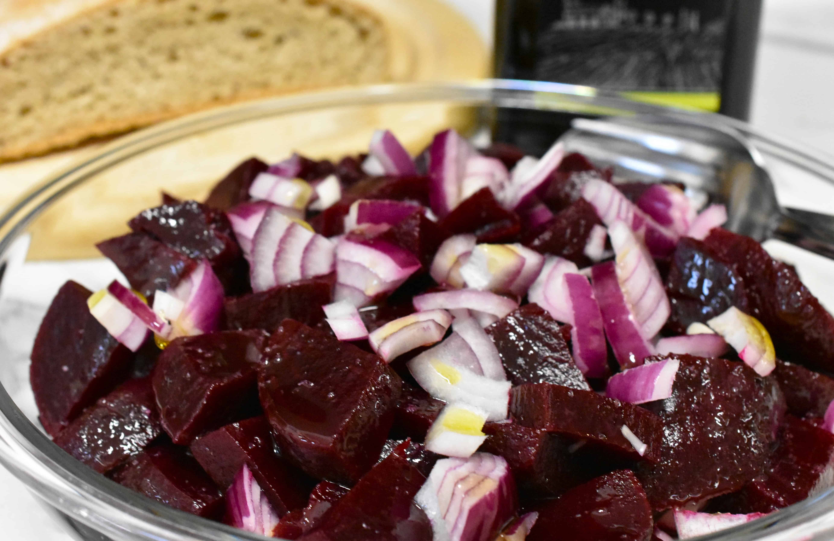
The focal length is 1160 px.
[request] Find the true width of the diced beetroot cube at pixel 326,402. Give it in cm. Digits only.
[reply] 2.6
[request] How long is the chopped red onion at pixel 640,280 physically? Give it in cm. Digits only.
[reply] 2.7
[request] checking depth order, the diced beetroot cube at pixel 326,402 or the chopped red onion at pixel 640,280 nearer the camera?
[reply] diced beetroot cube
